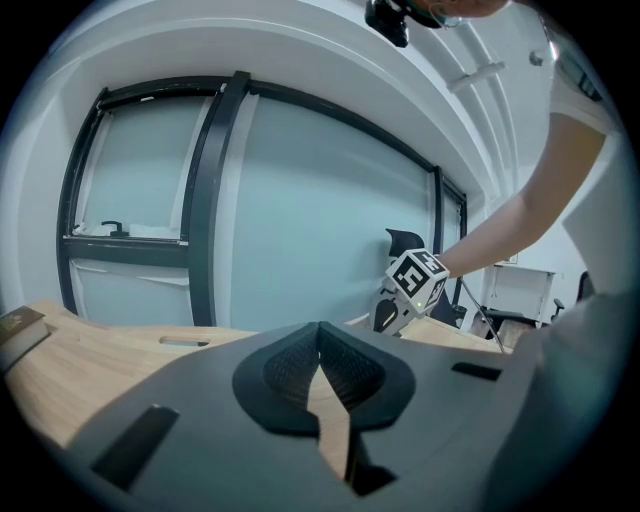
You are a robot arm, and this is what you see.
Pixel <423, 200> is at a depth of 1.117 meters.
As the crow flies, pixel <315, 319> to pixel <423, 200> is 1.282 meters.
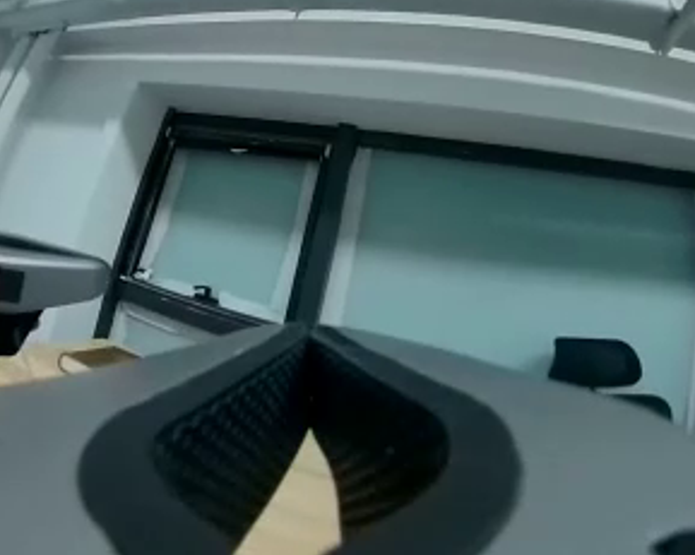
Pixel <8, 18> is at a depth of 1.062 meters.
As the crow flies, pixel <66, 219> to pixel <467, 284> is 1.616 meters.
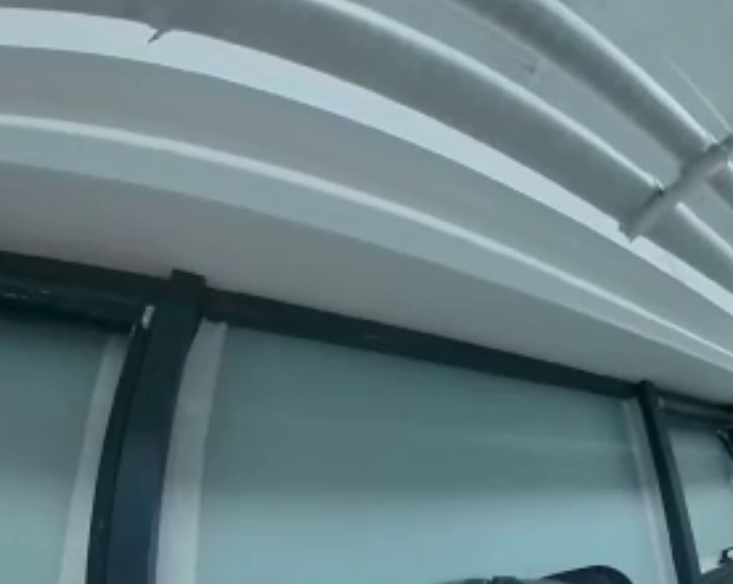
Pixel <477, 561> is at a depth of 0.835 meters.
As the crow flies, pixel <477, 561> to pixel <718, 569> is 1.158 meters.
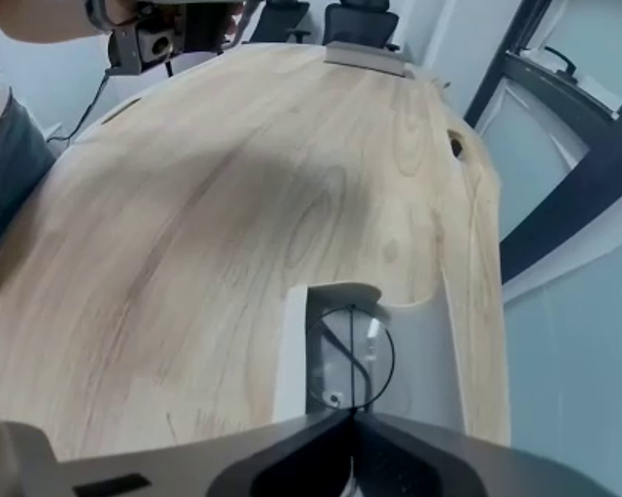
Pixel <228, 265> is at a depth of 0.177 meters.
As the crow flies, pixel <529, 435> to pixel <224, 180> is 0.753 meters.
